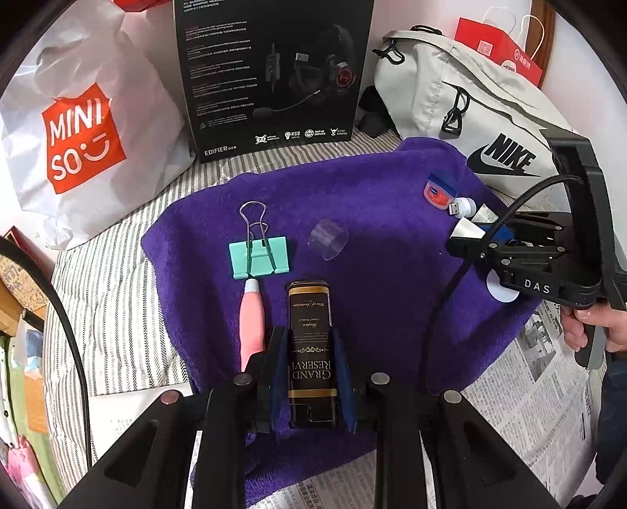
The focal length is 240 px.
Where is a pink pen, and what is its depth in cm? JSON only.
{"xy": [251, 310], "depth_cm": 14.9}
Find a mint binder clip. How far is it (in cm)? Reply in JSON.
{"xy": [262, 257], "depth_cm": 17.0}
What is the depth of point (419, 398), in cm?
6.9
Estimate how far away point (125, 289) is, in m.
0.17
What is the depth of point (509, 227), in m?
0.16
